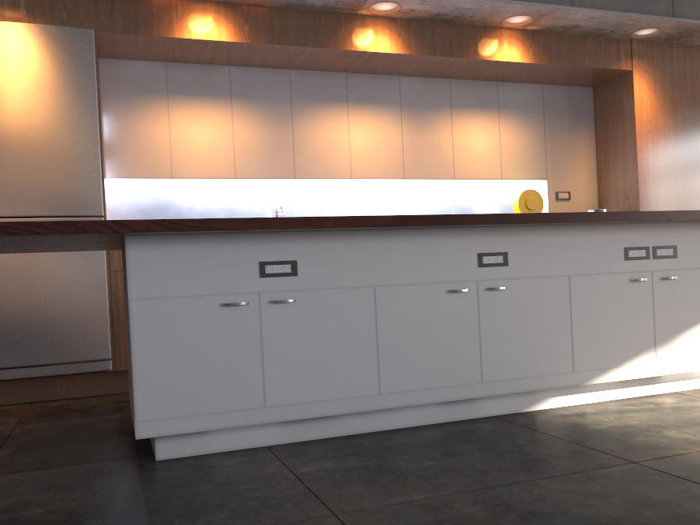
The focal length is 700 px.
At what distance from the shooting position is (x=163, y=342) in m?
2.80

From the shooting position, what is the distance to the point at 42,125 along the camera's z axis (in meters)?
4.59

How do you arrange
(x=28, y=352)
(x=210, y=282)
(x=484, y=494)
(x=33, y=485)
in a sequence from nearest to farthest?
(x=484, y=494) < (x=33, y=485) < (x=210, y=282) < (x=28, y=352)

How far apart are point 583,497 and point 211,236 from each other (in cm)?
171

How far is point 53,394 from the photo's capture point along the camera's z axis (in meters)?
4.66

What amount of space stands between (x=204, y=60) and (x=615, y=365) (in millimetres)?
3775

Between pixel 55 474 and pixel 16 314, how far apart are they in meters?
2.09

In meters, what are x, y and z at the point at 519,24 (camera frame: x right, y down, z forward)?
(1.38, -1.95, 5.73)

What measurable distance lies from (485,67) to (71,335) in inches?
153

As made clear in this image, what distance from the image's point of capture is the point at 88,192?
4684 mm

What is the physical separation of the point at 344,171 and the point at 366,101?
2.10ft

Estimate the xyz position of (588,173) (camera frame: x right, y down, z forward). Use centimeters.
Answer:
(230, -85, 669)

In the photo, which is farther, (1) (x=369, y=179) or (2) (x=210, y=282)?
(1) (x=369, y=179)

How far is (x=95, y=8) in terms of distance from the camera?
189 inches

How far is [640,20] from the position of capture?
5755 mm

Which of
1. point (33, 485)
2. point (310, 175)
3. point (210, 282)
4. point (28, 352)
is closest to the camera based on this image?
point (33, 485)

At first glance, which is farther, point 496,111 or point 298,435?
point 496,111

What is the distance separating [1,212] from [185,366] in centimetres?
239

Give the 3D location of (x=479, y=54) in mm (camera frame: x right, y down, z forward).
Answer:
(1059, -1695, 5727)

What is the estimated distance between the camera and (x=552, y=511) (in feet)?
6.41

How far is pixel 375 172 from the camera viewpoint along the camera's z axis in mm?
5978

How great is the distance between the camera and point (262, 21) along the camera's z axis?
203 inches

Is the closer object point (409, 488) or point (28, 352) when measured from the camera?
point (409, 488)
